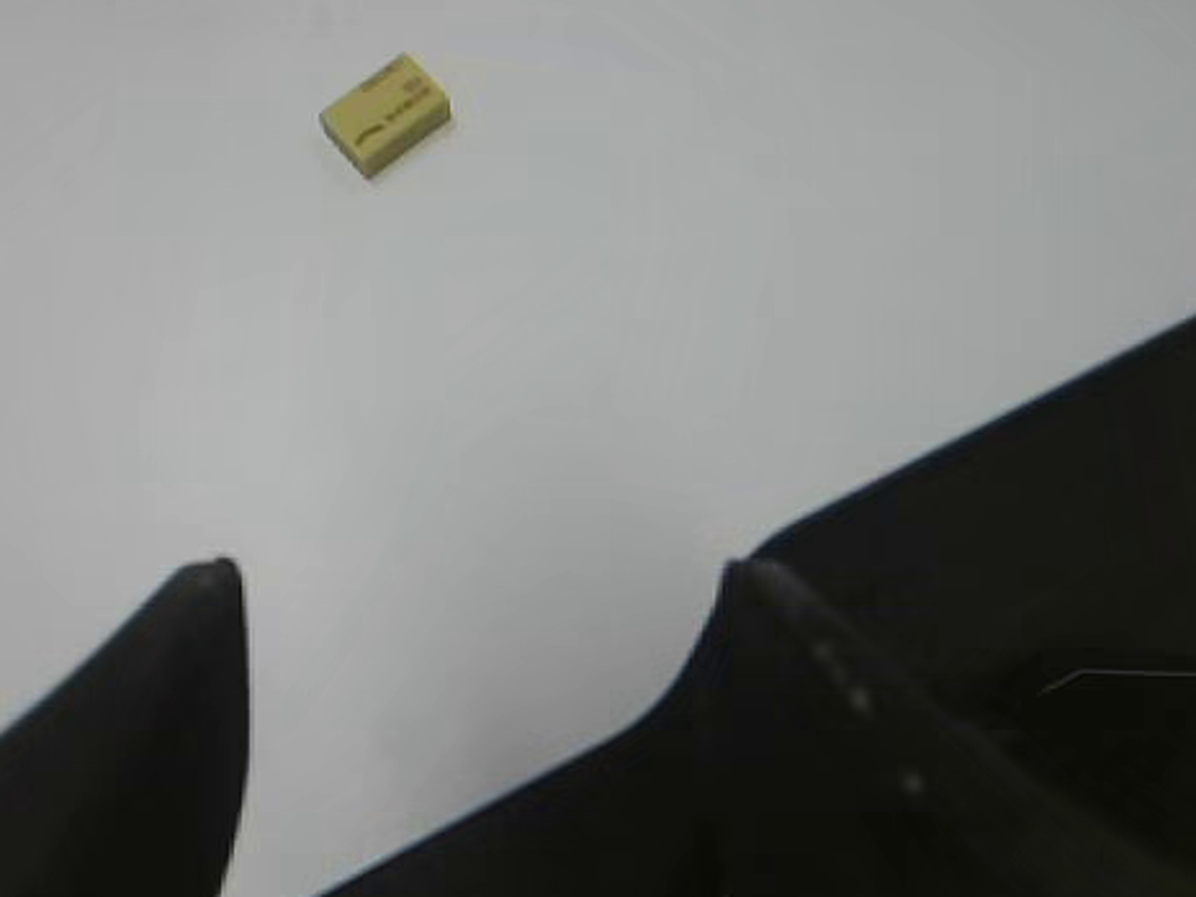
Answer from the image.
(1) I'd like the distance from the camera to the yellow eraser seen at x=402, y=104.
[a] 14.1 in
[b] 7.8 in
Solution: [a] 14.1 in
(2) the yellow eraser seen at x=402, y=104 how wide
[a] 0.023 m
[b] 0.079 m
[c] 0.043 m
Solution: [a] 0.023 m
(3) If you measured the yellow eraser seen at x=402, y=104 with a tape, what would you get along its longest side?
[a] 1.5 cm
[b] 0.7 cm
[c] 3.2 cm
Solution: [c] 3.2 cm
